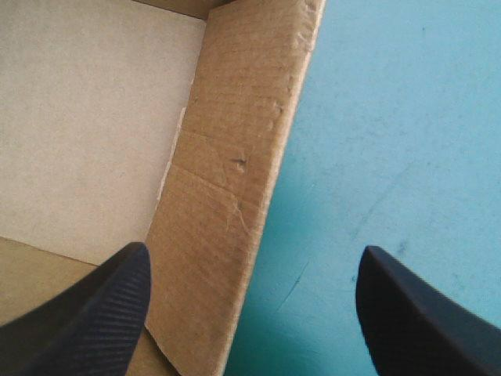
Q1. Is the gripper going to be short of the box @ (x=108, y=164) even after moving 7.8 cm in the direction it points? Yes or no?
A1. yes

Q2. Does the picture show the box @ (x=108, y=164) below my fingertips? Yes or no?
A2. no

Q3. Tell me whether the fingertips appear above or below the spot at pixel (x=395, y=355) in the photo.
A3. above

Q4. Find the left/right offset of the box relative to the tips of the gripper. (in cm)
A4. 9.7 cm to the left

